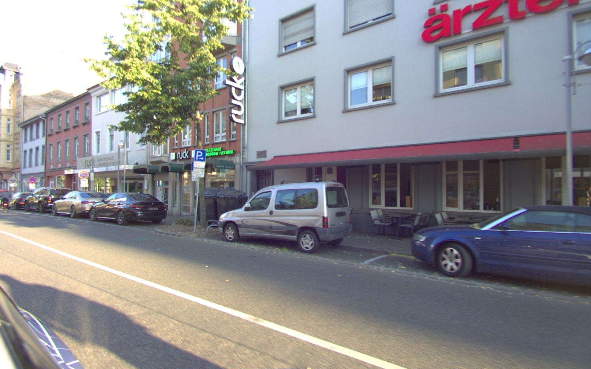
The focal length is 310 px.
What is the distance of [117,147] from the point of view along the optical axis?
23658 mm

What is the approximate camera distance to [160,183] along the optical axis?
812 inches

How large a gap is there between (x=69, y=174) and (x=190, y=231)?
24.8 meters

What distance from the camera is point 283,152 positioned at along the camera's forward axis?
45.7 feet

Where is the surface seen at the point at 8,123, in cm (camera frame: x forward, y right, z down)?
(4171, -3841, -789)

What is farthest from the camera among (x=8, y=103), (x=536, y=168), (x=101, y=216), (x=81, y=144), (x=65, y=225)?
(x=8, y=103)

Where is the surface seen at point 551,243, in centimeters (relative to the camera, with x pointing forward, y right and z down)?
(480, 407, 91)

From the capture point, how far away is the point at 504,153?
24.3 ft

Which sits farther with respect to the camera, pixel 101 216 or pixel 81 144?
pixel 81 144

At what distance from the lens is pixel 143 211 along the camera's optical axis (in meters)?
13.2

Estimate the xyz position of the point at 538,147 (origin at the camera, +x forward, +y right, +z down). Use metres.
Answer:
(7.11, 5.73, -0.80)

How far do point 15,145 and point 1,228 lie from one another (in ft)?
131

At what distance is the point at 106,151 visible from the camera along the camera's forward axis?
24.8m

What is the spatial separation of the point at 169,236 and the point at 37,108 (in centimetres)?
4319

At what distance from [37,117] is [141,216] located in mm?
31199

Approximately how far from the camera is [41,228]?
11.9m

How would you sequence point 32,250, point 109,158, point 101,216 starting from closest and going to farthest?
point 32,250 < point 101,216 < point 109,158

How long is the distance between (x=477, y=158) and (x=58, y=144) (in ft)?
123

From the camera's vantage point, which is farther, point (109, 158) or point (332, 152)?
point (109, 158)

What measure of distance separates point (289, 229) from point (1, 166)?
5098 centimetres

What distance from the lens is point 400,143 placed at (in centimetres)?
1082

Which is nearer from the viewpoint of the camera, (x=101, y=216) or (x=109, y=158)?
(x=101, y=216)

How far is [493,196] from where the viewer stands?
43.9 feet
